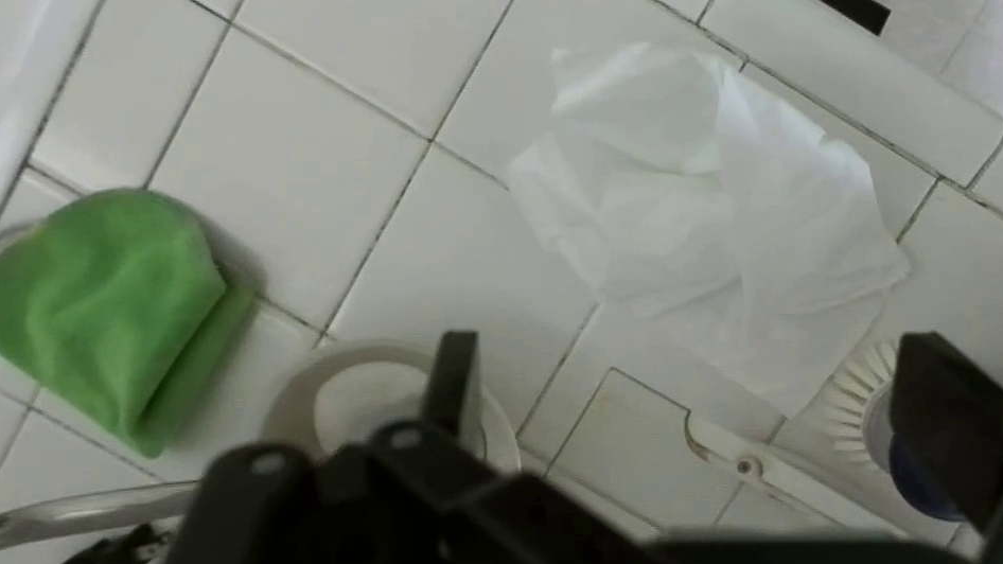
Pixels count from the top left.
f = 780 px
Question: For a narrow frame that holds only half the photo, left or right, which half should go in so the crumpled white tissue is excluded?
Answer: left

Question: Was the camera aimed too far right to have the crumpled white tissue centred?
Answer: no

